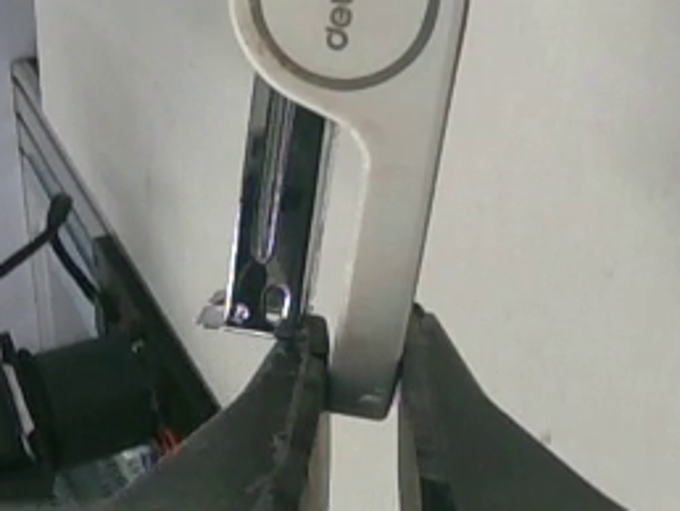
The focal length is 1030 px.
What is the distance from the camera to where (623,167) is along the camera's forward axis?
20.7 centimetres

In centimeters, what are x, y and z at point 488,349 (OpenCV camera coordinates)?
(3.9, 2.4, 26.7)

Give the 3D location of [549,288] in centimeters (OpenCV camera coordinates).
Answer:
(4.9, 0.8, 23.8)

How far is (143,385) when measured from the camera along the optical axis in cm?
52.6

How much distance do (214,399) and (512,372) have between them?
25.3cm

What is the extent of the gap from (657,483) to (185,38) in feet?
0.896

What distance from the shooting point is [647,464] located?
0.221 m

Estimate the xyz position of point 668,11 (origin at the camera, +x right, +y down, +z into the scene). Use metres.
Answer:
(0.061, -0.045, 0.187)

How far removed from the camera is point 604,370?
8.94 inches

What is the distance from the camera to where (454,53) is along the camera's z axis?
0.362ft

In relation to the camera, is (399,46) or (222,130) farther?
(222,130)

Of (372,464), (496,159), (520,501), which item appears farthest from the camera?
(372,464)

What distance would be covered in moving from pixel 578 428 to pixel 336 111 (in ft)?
0.492

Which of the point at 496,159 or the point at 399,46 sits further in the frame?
the point at 496,159

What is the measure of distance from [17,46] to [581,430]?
617 millimetres

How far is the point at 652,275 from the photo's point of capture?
20.6cm

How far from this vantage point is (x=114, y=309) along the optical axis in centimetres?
58.9

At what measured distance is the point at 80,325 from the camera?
699mm

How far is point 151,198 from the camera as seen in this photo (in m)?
0.506

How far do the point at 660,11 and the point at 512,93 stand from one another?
51 millimetres

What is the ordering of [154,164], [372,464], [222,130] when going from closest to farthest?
[372,464]
[222,130]
[154,164]

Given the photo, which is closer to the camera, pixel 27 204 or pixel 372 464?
pixel 372 464

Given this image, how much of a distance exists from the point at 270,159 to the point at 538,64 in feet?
0.374
